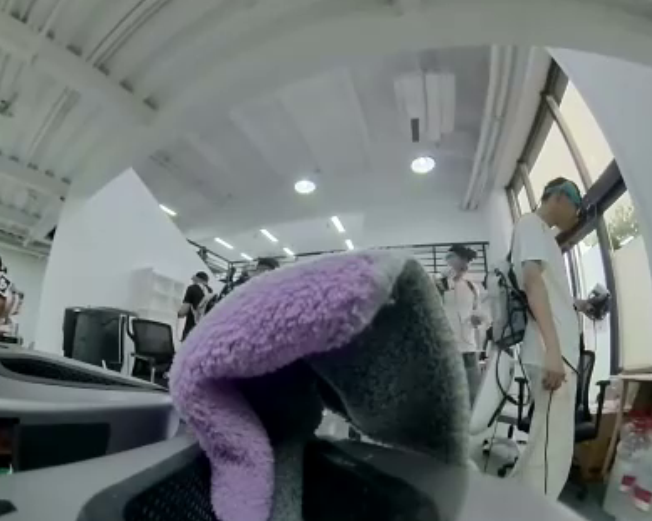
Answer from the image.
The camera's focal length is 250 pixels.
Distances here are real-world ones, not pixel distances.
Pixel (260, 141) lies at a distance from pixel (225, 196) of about 5.6 feet.
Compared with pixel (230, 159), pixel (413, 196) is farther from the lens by 4.1 feet.
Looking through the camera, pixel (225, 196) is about 18.7 feet away.
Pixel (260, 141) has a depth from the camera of 15.4 feet.
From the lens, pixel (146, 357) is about 5.4 feet away.
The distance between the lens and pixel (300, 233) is 21.6 feet.
